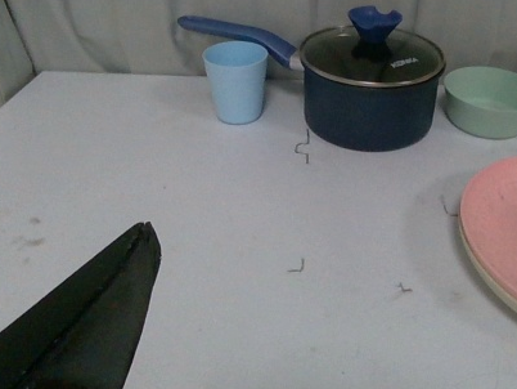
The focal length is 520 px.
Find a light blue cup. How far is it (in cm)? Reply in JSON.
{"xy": [234, 63], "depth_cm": 64.0}
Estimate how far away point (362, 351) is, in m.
0.367
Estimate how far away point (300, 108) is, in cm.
66.6
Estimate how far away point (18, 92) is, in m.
0.691
